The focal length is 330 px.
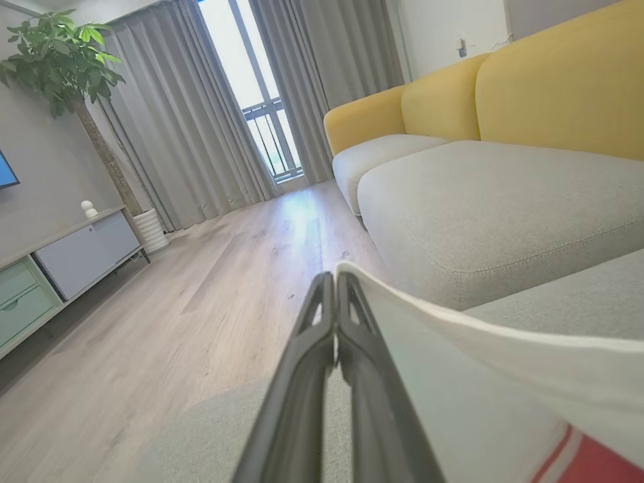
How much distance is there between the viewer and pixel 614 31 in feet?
2.334

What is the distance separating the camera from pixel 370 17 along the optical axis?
3129mm

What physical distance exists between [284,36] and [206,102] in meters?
0.977

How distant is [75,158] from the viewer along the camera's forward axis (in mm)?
2720

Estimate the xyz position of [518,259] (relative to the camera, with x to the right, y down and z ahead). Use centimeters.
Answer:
(31.2, 2.9, 50.6)

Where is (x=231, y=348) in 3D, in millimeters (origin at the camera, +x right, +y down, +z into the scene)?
(-318, 378, 1149)

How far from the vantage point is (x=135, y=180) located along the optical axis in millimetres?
3478

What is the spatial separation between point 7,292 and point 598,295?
2.144 m

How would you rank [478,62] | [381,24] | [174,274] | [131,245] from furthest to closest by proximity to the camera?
[381,24] > [131,245] > [174,274] > [478,62]

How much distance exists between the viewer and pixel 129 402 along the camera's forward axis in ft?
3.443

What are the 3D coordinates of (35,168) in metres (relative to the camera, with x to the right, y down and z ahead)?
(-1.998, -0.508, 2.299)

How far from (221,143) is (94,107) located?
118.5 cm

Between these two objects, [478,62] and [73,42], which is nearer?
[478,62]

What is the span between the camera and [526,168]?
77.4cm

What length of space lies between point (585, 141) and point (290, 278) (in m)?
1.183

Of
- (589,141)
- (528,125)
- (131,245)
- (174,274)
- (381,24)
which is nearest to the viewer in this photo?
(589,141)

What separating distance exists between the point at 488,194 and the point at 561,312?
439mm

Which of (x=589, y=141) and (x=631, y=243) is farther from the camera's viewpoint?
(x=589, y=141)

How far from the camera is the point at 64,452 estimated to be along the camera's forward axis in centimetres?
92.3

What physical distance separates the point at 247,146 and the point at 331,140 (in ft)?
3.918

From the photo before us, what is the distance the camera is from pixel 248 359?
1.056 metres

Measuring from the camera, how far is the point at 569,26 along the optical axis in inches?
34.68

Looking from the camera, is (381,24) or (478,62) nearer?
(478,62)
